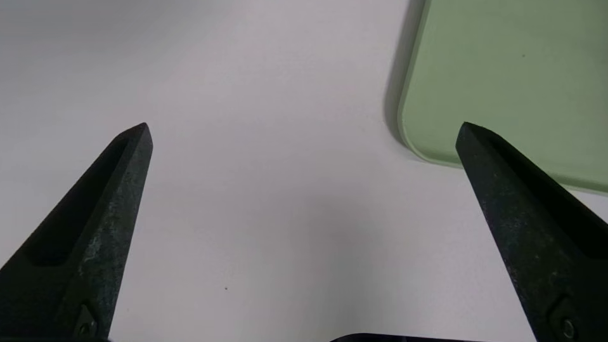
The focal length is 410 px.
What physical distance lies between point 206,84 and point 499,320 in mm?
304

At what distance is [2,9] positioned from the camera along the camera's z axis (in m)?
0.219

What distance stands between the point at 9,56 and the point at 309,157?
197 mm

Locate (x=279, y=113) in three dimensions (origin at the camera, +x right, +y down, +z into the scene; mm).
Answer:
(-17, -39, 273)

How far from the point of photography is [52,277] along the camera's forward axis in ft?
0.226

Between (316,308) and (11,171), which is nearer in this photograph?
(11,171)

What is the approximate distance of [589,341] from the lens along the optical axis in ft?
0.258

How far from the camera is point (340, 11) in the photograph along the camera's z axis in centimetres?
26.5

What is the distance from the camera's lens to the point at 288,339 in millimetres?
317

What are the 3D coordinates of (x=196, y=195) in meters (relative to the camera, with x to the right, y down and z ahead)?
(-0.073, 0.016, 0.273)

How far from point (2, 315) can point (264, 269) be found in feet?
0.791

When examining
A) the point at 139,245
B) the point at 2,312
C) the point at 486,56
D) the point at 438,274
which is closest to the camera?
the point at 2,312

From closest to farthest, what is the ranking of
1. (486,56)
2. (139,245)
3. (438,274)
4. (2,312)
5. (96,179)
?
(2,312), (96,179), (139,245), (486,56), (438,274)

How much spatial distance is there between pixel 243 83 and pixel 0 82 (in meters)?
0.147

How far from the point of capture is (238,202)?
0.923ft

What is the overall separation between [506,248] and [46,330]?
0.099 m

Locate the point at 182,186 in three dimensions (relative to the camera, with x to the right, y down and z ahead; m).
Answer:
(-0.081, 0.010, 0.270)

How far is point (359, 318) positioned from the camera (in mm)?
327

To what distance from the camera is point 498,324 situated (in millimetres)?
359

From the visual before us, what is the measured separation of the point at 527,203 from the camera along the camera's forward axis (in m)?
0.095

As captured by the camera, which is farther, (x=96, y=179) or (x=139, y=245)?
(x=139, y=245)

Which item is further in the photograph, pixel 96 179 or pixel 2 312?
pixel 96 179

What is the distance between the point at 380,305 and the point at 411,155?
12.0cm
